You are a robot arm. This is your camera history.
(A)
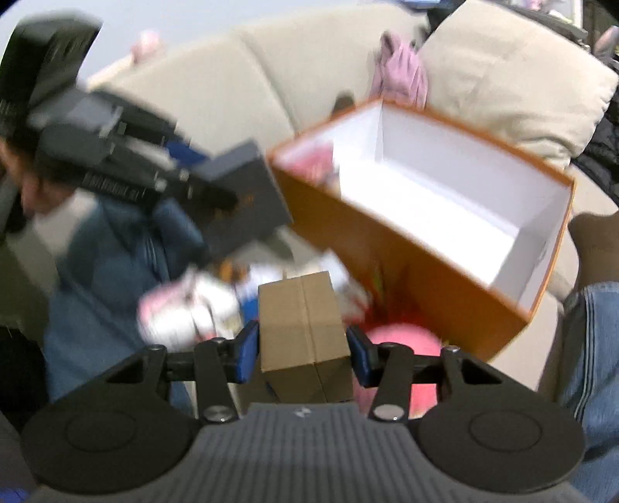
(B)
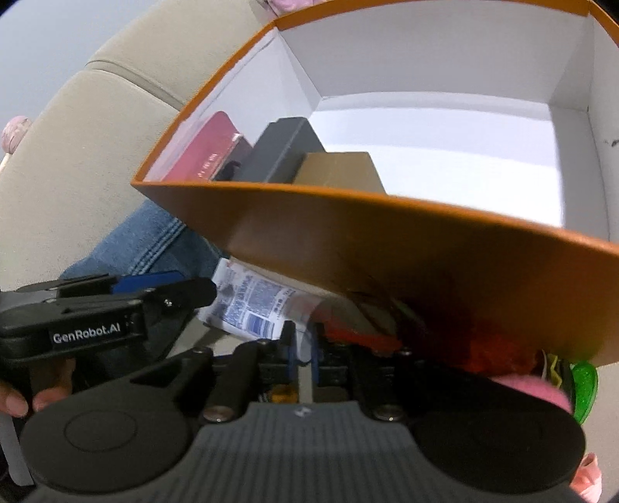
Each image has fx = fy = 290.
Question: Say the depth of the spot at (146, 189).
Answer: 0.145 m

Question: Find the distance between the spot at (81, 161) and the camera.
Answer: 0.254 m

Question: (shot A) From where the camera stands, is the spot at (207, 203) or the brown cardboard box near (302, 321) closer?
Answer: the brown cardboard box near (302, 321)

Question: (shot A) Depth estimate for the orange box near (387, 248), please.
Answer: 0.226 m

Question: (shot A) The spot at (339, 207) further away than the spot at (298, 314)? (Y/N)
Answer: Y

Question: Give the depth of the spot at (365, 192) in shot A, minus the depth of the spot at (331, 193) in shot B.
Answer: 0.335 m

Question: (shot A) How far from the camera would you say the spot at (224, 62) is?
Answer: 0.405 m

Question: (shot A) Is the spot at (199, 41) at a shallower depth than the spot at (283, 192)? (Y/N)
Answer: N

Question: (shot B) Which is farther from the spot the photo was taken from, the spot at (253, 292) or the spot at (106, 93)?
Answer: the spot at (106, 93)

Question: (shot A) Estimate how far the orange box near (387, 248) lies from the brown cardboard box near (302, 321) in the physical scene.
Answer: 0.131 m

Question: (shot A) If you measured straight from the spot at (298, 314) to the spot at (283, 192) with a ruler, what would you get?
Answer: 0.223 m

